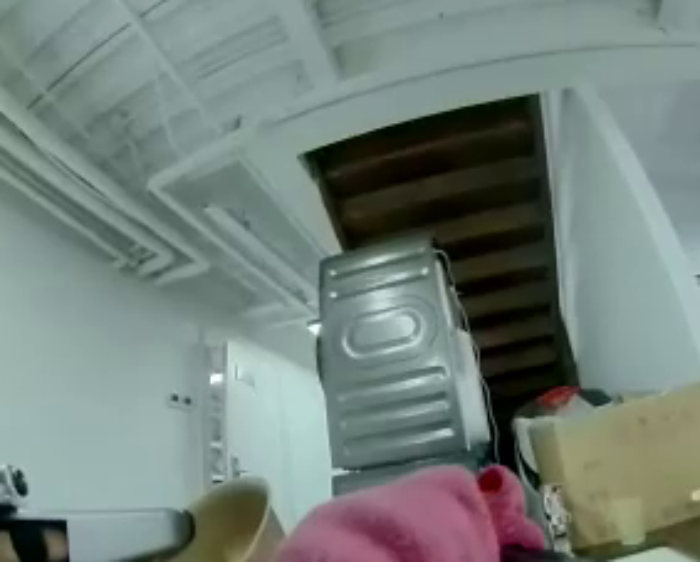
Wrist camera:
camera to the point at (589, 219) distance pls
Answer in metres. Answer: roughly 1.654 metres
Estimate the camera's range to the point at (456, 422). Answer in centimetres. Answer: roughly 108.4 centimetres
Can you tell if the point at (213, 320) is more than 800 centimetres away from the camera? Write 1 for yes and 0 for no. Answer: 0
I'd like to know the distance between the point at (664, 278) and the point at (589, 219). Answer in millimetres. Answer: roughly 735 millimetres
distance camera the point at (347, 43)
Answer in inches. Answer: roughly 67.3 inches
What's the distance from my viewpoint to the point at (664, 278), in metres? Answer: roughly 0.999 metres
